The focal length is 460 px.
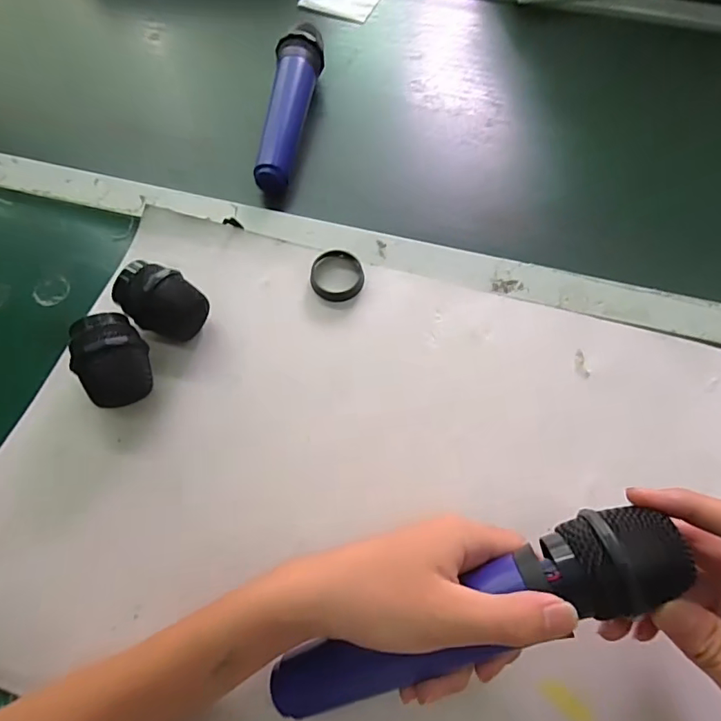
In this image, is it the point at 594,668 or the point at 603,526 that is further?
the point at 594,668

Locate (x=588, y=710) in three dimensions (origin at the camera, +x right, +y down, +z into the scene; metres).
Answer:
(0.127, 0.196, 0.258)

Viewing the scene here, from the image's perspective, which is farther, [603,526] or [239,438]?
[239,438]

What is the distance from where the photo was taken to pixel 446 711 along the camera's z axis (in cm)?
25.6

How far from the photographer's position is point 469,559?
23.2 centimetres

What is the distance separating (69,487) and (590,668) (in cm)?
34.3

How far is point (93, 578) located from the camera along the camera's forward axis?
0.940 ft

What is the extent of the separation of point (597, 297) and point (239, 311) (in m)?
0.29

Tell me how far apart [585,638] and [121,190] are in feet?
1.64

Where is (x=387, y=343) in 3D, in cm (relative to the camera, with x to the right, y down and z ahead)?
(2.0, -1.3, 34.9)

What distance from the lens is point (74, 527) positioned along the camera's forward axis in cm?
30.0

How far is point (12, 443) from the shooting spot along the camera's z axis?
1.045 feet

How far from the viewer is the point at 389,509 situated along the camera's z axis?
299 millimetres

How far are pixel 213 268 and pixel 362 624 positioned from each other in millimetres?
285

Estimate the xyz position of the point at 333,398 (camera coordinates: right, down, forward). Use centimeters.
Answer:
(-2.0, 2.8, 33.3)

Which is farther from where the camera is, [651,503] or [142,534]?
[142,534]

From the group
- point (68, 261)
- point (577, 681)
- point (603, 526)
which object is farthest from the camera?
point (68, 261)

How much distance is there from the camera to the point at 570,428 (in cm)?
32.7

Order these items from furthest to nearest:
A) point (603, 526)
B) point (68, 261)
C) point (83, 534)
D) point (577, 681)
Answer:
point (68, 261) > point (83, 534) > point (577, 681) > point (603, 526)

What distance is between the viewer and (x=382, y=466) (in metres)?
0.31

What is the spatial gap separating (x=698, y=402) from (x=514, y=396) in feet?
0.44

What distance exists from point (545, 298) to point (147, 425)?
321 mm

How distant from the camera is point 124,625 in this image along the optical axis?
278 mm
